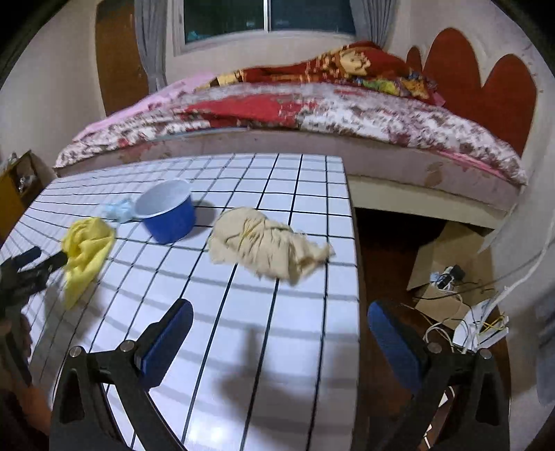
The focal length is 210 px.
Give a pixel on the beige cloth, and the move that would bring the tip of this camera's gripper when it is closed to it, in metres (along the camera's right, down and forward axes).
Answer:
[267, 243], offset (-0.012, -0.033, 0.059)

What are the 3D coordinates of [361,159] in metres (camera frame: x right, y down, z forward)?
(0.188, -0.183, 0.441)

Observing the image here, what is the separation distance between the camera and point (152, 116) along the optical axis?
444 mm

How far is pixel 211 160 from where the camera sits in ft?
1.312

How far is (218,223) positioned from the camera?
22.6cm

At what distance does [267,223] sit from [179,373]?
0.161 metres

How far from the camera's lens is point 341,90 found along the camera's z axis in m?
0.692

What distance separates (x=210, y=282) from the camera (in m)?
0.203

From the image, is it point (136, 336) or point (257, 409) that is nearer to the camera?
point (257, 409)

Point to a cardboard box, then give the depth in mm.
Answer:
(447, 264), 650 mm

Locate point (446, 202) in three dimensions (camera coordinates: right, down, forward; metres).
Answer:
(0.490, -0.109, 0.478)

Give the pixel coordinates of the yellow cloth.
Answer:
[87, 250]

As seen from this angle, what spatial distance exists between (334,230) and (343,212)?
0.038 metres

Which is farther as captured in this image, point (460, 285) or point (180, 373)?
point (460, 285)

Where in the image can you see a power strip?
[482,323]

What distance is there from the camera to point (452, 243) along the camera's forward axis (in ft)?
2.038

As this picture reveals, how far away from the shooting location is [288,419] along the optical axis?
113 millimetres

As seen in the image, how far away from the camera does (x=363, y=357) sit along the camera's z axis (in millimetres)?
146

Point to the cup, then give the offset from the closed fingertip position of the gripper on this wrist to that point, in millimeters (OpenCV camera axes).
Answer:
[168, 215], offset (-125, -63, 86)

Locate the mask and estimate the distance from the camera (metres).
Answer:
(120,210), 0.265 metres

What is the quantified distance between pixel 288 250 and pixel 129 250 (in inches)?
8.64

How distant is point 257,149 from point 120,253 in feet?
1.163
